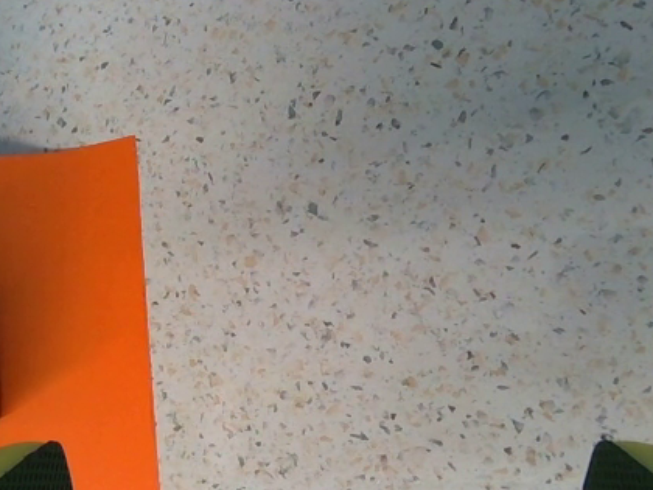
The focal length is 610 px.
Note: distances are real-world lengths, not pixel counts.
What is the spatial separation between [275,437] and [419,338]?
2.21 inches

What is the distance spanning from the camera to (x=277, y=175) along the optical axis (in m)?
0.191

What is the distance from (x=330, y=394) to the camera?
0.182 metres

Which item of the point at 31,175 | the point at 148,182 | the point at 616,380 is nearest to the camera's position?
the point at 616,380

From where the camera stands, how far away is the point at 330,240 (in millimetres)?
183

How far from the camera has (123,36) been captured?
8.59 inches

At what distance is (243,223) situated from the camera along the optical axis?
19.5 cm

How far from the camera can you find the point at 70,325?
221 millimetres

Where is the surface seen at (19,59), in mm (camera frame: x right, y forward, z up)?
(-122, 239, 74)

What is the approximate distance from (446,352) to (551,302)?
3.1 centimetres

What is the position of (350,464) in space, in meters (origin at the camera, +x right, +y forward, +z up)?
(0.007, 0.178, -0.064)

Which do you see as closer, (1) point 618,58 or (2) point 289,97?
(1) point 618,58

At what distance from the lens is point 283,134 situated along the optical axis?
190mm

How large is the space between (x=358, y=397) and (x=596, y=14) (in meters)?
0.121

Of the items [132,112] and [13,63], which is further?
[13,63]

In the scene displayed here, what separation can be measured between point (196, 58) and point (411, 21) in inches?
2.93

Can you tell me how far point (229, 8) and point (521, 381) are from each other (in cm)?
14.7

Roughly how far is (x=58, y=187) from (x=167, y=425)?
98 mm

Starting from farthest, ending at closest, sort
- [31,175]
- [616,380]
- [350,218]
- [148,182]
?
[31,175] > [148,182] > [350,218] > [616,380]

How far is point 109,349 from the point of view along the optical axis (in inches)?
8.46

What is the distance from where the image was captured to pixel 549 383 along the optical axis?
0.516 ft

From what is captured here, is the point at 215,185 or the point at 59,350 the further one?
the point at 59,350

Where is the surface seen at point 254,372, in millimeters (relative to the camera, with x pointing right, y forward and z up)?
(-23, 192, -40)
